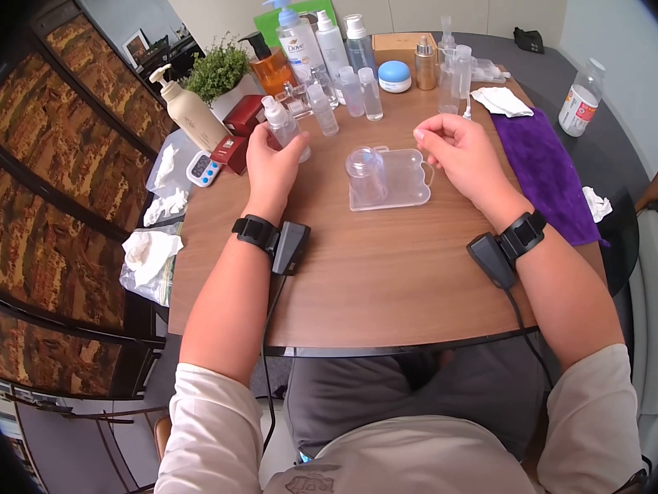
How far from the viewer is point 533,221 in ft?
0.679

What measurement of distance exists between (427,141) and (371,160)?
72 millimetres

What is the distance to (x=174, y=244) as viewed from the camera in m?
0.433

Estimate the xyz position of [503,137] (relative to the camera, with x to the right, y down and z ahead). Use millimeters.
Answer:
(288, -185, 321)

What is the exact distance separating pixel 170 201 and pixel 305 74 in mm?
406

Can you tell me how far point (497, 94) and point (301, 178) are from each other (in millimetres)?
410

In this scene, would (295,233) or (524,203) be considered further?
(295,233)

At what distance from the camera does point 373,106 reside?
393 millimetres

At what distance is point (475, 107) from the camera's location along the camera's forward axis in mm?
369

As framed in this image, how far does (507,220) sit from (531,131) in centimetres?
25.8

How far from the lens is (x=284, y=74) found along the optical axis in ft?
1.344

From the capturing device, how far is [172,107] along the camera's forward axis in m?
0.344

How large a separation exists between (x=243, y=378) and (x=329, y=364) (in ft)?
0.655

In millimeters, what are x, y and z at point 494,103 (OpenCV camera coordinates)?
(293, -259, 329)

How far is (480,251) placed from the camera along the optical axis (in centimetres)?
24.8

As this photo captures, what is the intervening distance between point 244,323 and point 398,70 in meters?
0.503

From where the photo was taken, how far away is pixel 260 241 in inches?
12.44

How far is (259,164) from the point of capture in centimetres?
32.5

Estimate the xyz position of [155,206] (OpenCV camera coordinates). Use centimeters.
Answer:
(-43.4, -10.0, 52.2)
